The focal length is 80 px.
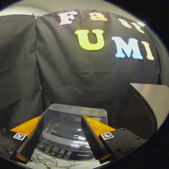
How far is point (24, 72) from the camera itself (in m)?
0.571

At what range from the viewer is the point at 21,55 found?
0.514 metres

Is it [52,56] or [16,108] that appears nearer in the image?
[16,108]

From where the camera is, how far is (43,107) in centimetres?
81.8

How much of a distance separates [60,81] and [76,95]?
26.8 cm

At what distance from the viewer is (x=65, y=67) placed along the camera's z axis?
81.4 centimetres

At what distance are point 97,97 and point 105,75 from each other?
315mm

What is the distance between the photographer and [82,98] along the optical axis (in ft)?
3.086

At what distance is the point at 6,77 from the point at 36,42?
22.05 inches

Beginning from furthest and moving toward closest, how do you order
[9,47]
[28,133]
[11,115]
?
1. [11,115]
2. [9,47]
3. [28,133]

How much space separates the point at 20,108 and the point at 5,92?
10.48 inches

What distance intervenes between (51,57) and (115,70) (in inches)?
28.61

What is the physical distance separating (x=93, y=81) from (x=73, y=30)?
2.414ft

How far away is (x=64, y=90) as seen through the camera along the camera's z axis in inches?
34.83

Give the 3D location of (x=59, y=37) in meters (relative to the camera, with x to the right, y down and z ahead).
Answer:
(-0.239, -0.624, 0.689)

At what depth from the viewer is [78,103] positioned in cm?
95.9

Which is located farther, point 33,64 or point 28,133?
point 33,64

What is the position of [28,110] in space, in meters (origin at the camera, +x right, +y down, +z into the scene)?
(-0.578, 0.323, 0.614)

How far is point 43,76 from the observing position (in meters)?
0.760

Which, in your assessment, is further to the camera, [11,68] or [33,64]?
[33,64]

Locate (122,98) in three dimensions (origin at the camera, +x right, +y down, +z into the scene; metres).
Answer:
(0.508, 0.197, 0.906)

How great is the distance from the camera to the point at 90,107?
980 mm

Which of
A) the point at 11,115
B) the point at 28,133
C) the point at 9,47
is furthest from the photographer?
the point at 11,115
